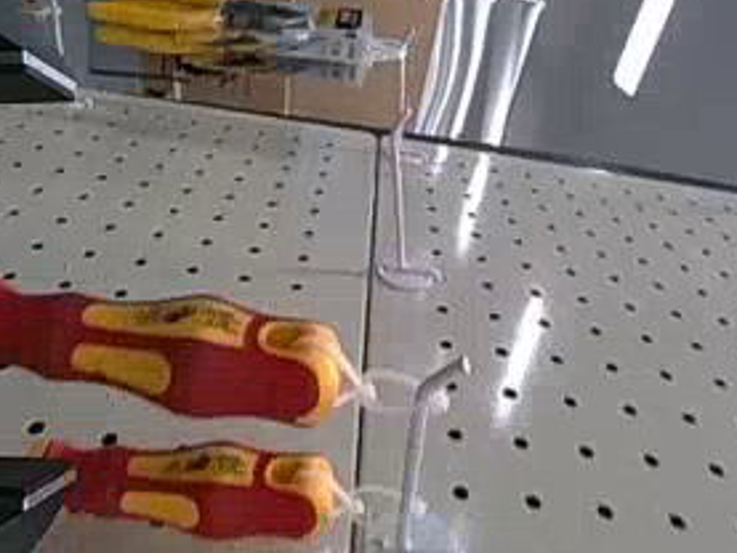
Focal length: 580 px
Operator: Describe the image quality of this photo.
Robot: The photo is low in resolution and somewhat blurry, with bright light reflections on the shiny surfaces.
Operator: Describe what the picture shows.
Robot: Two red and yellow tool handles hang beside metal hooks on a white perforated pegboard, with packaged yellow items in the background and dark gripper tips at the left edge.
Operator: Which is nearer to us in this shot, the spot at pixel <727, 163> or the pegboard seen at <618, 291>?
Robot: The pegboard seen at <618, 291>.
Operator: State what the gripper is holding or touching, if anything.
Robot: Nothing clearly visible in its grip
